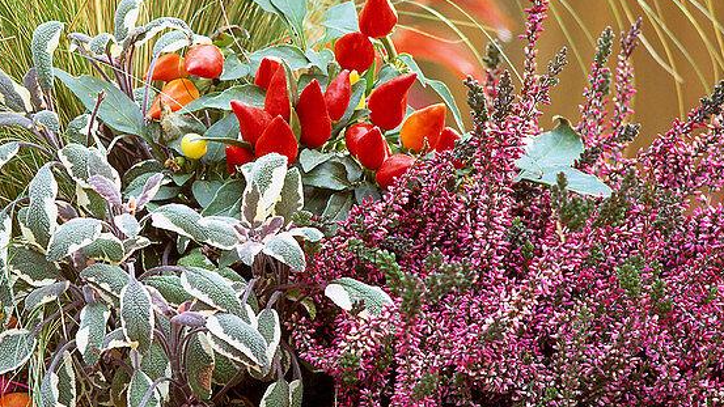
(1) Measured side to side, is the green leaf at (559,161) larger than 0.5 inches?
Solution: yes
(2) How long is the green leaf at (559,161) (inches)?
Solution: 2.0 inches
